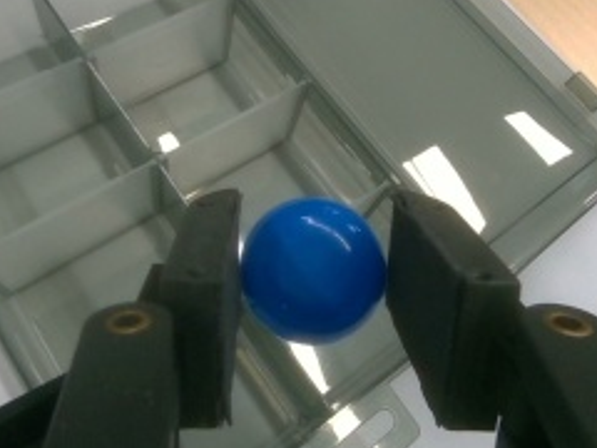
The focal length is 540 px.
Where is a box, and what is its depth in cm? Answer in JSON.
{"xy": [50, 123], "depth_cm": 20.7}
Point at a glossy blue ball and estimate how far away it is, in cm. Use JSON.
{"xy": [312, 270], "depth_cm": 9.2}
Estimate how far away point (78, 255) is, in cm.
19.8
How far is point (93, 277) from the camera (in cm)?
19.8
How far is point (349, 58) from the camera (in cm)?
25.5
